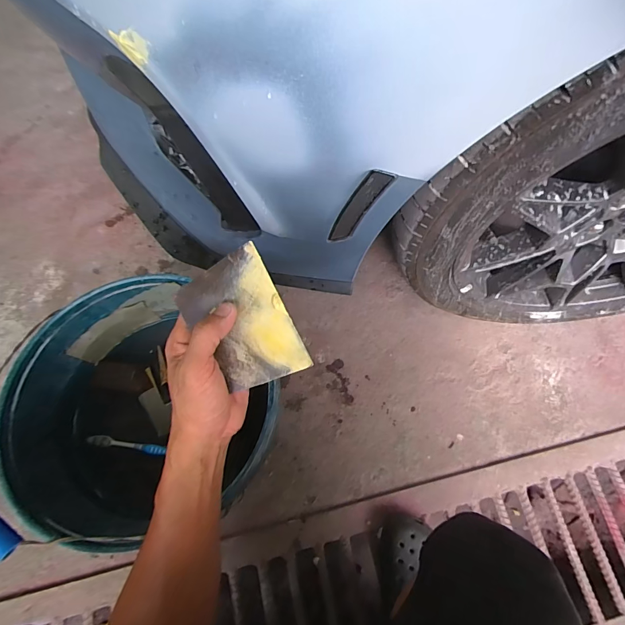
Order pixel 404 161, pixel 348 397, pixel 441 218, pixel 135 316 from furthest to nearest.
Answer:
pixel 348 397 > pixel 135 316 > pixel 441 218 > pixel 404 161

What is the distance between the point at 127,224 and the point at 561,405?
104.3 centimetres

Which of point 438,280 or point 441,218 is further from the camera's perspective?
point 438,280

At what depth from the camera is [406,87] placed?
275mm

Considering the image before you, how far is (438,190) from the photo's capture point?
16.54 inches

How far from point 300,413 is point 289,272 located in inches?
11.74

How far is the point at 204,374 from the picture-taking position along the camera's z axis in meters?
0.29

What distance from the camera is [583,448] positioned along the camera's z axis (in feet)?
2.31

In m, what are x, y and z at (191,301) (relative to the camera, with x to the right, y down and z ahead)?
(-0.107, -0.009, 0.321)

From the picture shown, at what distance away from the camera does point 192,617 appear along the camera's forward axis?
0.32 metres

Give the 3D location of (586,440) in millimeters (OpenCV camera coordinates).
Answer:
(537, 249, 711)

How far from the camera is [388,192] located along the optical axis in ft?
1.23

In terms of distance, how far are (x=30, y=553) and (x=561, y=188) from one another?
1.03 meters

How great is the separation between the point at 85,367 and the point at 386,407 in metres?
0.54

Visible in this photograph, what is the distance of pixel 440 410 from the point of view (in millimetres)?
735

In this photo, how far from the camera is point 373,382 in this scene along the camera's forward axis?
755 millimetres

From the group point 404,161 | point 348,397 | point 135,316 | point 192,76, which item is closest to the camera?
point 192,76

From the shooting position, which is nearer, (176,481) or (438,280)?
(176,481)

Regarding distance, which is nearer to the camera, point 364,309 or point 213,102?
point 213,102

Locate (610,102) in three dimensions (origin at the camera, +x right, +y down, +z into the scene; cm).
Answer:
(24.8, -17.5, 30.3)

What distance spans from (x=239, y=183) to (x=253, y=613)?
800mm

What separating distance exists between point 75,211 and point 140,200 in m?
0.33

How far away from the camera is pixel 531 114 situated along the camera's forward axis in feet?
1.07
